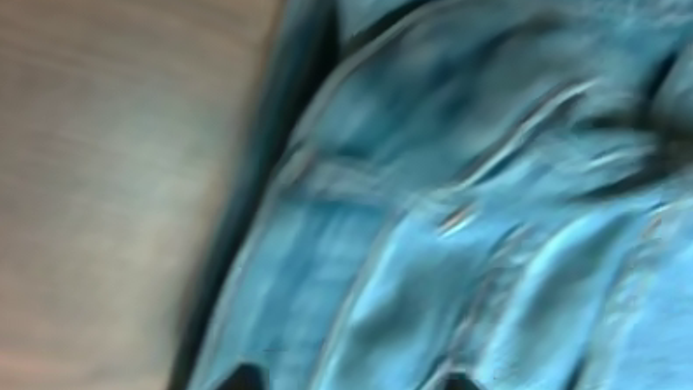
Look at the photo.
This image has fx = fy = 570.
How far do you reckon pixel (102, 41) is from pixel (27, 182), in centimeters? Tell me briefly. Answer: In the real scene, pixel (102, 41) and pixel (27, 182) are separated by 5.4 cm, point to point.
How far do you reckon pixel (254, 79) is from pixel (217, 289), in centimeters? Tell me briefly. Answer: In the real scene, pixel (254, 79) and pixel (217, 289) are separated by 8.3 cm, point to point.
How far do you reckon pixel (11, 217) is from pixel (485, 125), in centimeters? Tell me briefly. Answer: In the real scene, pixel (11, 217) and pixel (485, 125) are separated by 14.6 cm, point to point.
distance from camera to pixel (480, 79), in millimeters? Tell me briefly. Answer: Seen from the camera, pixel (480, 79) lies at a depth of 147 mm.
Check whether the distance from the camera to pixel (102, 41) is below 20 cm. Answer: yes
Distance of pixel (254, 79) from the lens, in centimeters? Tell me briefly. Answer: Pixel (254, 79) sits 15.8 cm from the camera.
